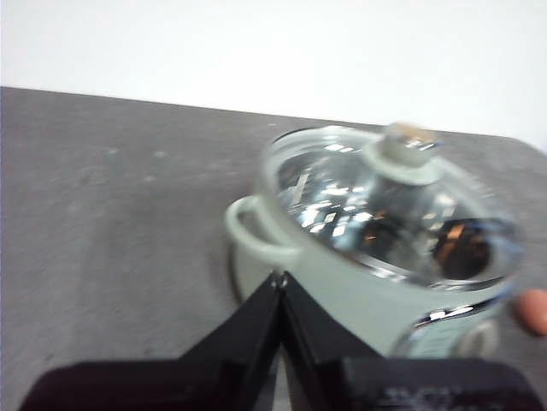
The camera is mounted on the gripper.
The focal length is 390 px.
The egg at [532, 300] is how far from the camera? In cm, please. 44.7
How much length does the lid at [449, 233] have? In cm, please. 23.2
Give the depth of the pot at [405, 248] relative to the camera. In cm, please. 43.3
